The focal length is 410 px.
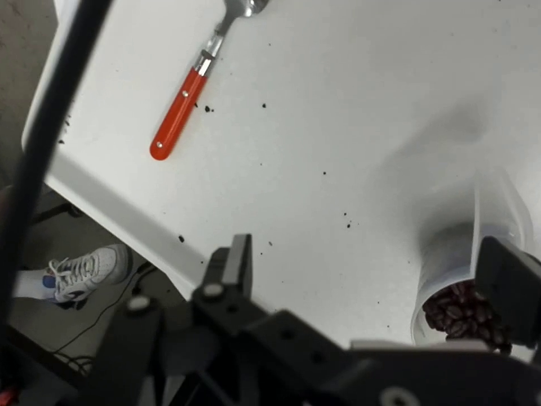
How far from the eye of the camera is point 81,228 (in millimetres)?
1471

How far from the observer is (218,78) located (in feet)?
1.023

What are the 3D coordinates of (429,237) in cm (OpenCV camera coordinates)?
(12.2, 2.7, 31.3)

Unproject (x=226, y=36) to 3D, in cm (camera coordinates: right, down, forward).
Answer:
(-3.2, -11.9, 29.7)

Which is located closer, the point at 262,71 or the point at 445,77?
the point at 445,77

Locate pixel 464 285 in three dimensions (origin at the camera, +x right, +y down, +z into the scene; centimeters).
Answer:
(12.5, 5.3, 26.2)

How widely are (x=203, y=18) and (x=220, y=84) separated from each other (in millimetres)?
46

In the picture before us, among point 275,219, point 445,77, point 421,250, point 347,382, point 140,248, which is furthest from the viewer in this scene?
point 140,248

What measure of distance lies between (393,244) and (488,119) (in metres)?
0.115

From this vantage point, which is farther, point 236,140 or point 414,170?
point 236,140

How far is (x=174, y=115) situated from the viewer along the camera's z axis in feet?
1.073

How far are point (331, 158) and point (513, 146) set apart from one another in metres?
0.123

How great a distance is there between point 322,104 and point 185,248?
0.615ft

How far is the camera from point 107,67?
1.093 feet

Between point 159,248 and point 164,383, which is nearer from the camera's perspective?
point 164,383

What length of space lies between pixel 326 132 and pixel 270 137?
0.144 ft

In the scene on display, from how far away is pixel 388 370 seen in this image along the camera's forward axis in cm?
8.3

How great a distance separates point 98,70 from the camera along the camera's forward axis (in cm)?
33.7

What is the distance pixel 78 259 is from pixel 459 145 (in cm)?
108.4

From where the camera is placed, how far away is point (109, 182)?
38.3 cm

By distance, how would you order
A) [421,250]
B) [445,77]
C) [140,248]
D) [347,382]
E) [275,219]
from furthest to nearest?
[140,248], [275,219], [421,250], [445,77], [347,382]

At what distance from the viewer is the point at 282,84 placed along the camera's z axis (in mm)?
300

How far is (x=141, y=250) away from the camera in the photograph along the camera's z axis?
37.4 centimetres
